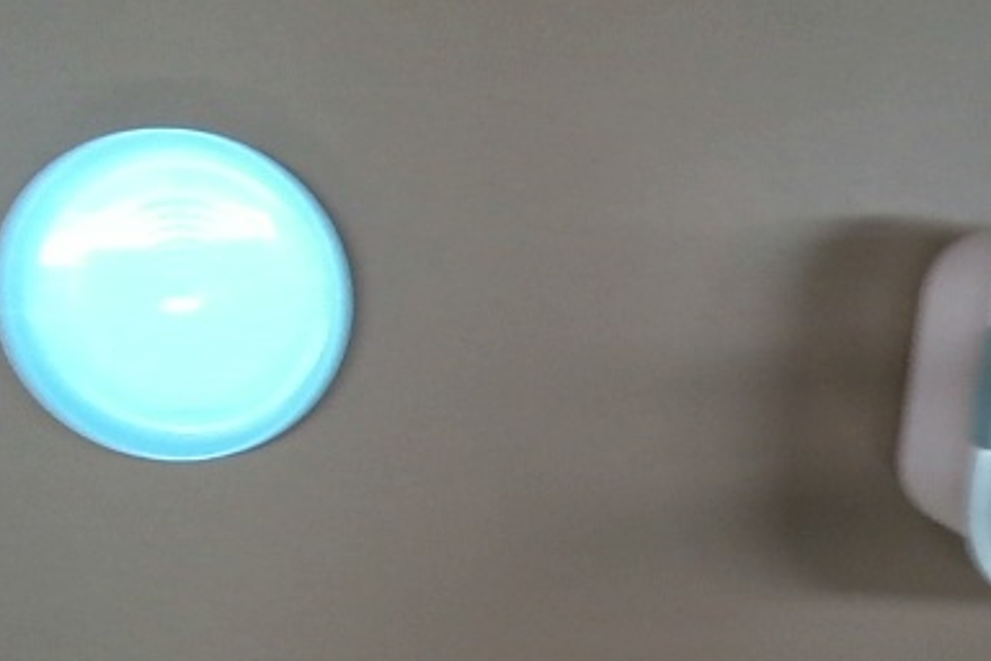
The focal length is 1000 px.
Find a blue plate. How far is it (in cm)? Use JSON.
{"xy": [171, 293], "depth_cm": 57.2}
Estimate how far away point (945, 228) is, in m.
0.67
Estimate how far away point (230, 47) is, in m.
0.56
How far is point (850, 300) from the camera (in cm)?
65.9
